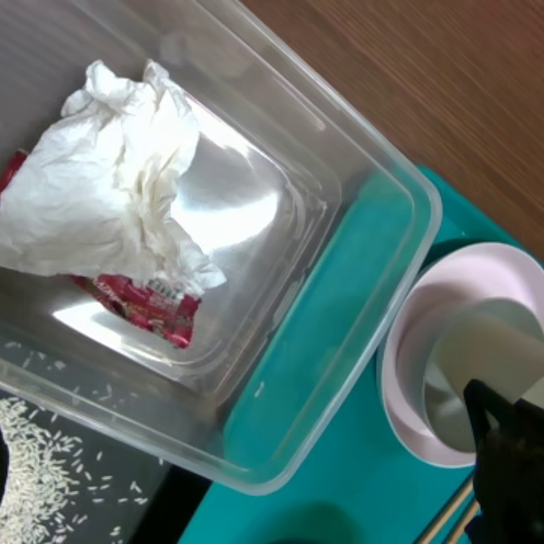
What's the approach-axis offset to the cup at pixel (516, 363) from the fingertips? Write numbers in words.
seventeen centimetres

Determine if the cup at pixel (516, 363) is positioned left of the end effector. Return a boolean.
false

